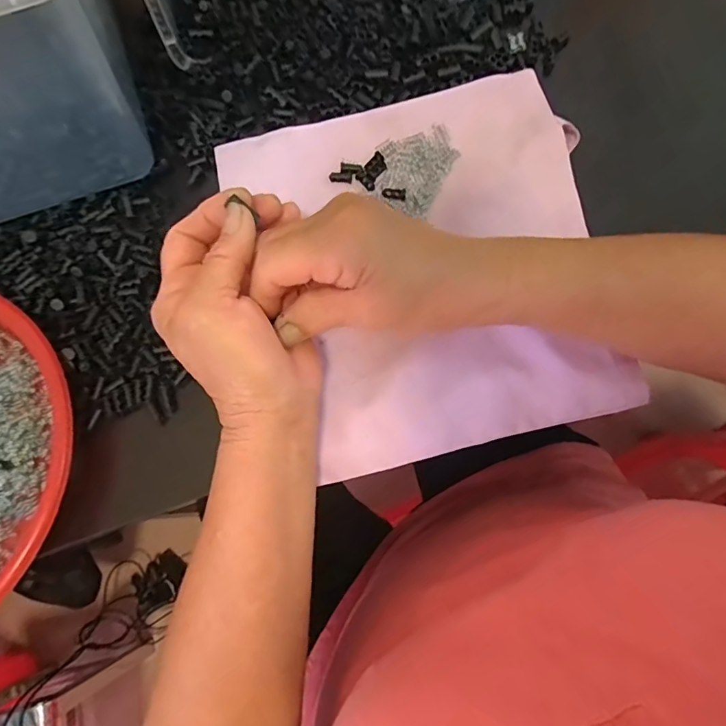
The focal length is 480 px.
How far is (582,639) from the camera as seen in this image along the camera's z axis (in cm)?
20.6

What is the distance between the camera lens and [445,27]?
0.370m

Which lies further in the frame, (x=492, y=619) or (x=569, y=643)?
(x=492, y=619)

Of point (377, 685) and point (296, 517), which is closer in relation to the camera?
point (377, 685)

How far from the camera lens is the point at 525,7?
386 millimetres

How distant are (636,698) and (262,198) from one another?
0.295m

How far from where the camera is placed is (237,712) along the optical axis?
246mm

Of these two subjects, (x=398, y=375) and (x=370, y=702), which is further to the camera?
(x=398, y=375)

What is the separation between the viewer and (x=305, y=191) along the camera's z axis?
0.356 metres

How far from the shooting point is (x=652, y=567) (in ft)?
0.707

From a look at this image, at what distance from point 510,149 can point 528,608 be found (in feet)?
0.964

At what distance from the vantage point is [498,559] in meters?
0.284

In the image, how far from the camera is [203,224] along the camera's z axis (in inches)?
10.60

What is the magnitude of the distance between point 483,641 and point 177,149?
378 mm

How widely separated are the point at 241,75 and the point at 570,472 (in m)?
0.438

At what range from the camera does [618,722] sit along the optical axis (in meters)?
0.178

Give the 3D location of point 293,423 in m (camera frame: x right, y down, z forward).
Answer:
(-0.037, 0.032, 0.253)

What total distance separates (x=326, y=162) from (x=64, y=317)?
0.214 m

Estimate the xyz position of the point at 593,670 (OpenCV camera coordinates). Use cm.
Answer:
(9.6, 12.8, 19.5)

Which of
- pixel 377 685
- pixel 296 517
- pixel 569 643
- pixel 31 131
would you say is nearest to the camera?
pixel 569 643

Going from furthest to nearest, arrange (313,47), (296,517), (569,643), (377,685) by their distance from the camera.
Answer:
(313,47)
(296,517)
(377,685)
(569,643)

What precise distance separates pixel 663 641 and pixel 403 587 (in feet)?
0.544

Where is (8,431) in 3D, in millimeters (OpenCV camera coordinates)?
(-225, 44, 307)
